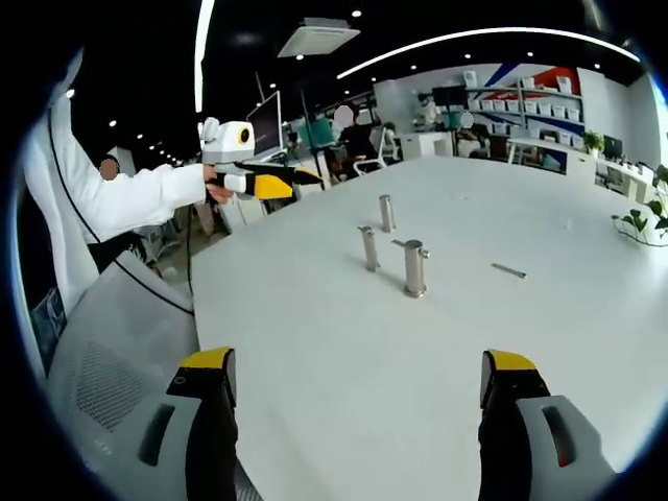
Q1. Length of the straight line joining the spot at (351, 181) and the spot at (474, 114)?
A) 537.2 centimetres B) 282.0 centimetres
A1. A

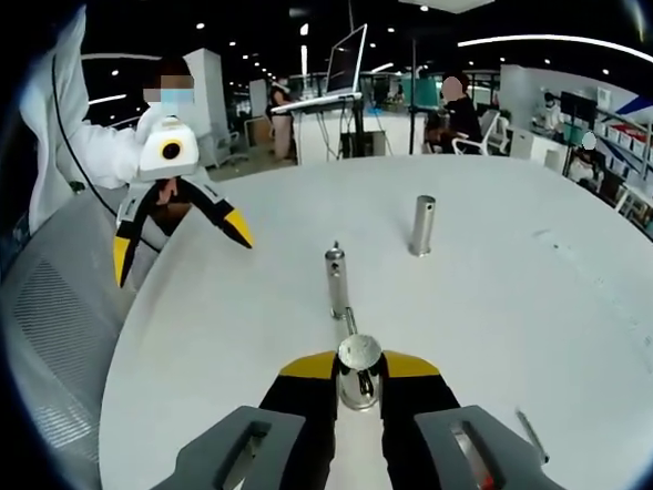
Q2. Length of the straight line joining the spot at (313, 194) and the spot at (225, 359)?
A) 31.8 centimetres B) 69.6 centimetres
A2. A

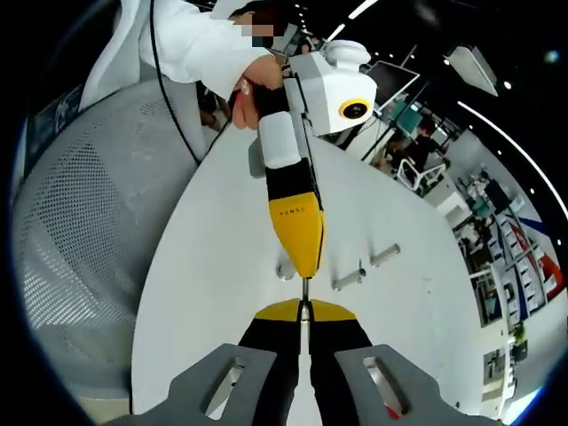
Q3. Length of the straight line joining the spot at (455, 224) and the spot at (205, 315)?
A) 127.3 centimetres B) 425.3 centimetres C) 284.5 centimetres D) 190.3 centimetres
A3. B

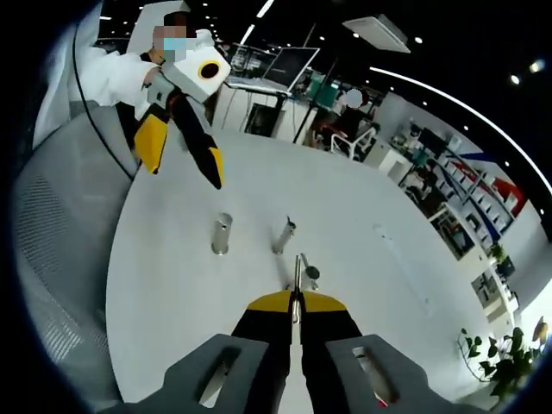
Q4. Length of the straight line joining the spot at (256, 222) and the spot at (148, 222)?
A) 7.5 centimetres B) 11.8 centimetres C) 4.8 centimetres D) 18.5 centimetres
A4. D

